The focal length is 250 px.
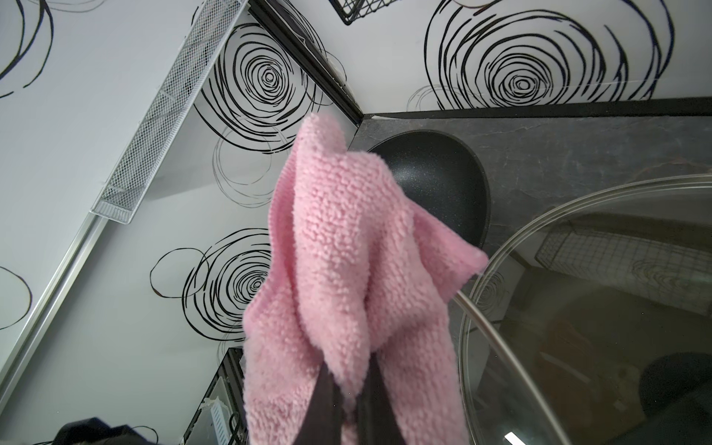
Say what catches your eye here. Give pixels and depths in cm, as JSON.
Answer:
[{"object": "pink terry cloth", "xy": [340, 249], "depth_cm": 7.1}]

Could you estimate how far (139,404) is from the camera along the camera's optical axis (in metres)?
0.60

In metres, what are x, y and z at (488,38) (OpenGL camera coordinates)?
(0.212, 0.259, -0.377)

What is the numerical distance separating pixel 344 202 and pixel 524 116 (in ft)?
1.58

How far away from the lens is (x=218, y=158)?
22.51 inches

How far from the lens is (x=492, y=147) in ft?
1.37

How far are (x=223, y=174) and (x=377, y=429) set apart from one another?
626mm

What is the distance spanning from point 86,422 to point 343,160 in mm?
188

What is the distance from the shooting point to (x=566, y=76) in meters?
0.36

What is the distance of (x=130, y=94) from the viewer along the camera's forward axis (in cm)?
45.2

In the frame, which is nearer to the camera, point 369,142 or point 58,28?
point 58,28

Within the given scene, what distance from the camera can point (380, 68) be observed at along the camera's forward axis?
21.90 inches

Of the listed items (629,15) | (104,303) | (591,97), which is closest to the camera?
(629,15)

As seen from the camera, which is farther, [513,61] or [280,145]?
[280,145]

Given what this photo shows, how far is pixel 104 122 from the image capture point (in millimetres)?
441

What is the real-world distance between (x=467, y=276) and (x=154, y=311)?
27.86 inches

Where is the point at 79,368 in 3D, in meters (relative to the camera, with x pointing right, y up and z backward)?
(-0.557, -0.283, -0.512)

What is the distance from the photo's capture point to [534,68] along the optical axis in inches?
14.77
